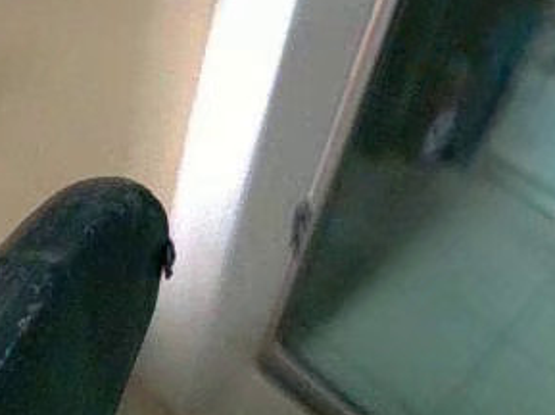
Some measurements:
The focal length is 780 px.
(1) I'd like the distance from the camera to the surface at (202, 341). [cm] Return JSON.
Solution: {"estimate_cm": 99.1}
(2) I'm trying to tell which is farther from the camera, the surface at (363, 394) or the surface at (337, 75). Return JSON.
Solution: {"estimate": "surface at (363, 394)"}
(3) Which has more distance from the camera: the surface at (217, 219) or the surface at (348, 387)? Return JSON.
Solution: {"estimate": "surface at (348, 387)"}
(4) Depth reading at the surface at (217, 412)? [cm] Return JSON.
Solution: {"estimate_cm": 99.3}
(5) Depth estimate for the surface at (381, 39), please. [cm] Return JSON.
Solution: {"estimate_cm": 89.1}
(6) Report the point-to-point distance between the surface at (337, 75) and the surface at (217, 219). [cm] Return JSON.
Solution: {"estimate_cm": 21.1}
